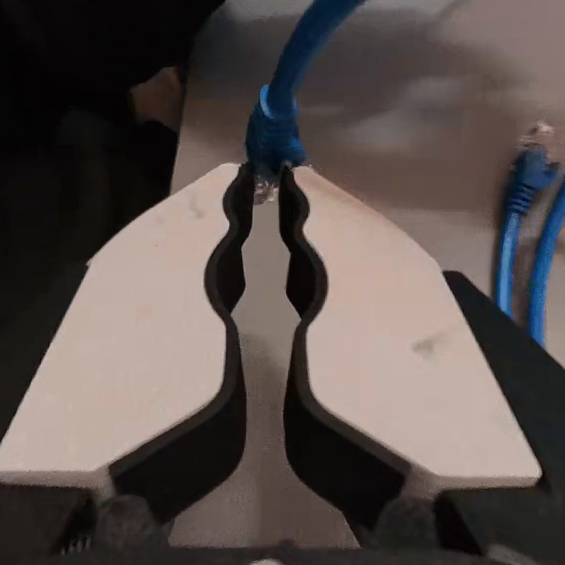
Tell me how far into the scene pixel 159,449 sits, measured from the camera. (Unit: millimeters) 69 millimeters, roughly.
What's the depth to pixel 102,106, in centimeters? Depth: 32.5 centimeters.
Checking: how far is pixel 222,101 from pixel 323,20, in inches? Estimated: 8.1 inches.
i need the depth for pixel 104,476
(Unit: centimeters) It's roughly 6.7 centimeters from the lens.
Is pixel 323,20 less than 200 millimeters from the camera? Yes
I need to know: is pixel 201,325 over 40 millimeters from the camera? Yes
